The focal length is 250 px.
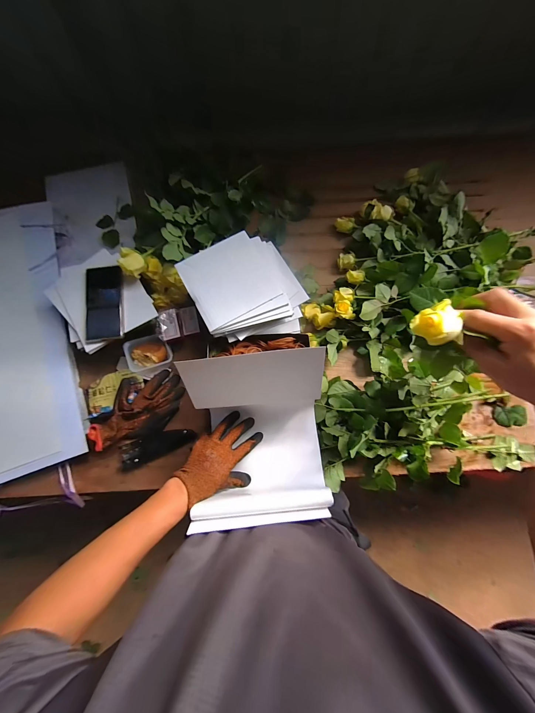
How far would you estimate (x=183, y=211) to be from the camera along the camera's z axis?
1.813 ft

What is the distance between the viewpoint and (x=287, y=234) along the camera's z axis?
66.7 cm

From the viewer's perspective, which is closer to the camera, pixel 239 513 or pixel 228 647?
pixel 228 647

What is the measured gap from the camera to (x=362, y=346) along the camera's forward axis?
0.597 metres

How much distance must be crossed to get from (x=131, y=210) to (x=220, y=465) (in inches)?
27.00

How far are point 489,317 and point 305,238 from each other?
1.694 feet

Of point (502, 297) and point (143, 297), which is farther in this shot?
point (143, 297)

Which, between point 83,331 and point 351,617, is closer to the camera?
point 351,617

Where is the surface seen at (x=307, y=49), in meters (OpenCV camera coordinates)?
(0.094, -0.715, 0.589)

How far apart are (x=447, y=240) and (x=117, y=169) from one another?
2.781 ft

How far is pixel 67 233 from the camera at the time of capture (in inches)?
25.79

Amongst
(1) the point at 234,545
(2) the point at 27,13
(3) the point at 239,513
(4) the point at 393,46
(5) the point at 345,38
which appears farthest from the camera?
(4) the point at 393,46

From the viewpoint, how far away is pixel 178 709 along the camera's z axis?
16.7 centimetres

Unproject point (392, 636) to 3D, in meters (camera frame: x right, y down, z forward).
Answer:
(0.105, 0.237, 0.214)

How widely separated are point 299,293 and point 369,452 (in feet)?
1.152

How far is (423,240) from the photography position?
60.2 centimetres

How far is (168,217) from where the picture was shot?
0.528 meters

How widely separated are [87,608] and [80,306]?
0.493m

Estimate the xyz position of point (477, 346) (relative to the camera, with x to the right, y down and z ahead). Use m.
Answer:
(0.219, -0.010, 0.264)

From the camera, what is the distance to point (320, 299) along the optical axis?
60.2 cm

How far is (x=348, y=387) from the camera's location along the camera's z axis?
1.776 ft

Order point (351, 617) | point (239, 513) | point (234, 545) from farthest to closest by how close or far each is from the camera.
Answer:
1. point (239, 513)
2. point (234, 545)
3. point (351, 617)

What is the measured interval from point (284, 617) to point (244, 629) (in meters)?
0.039
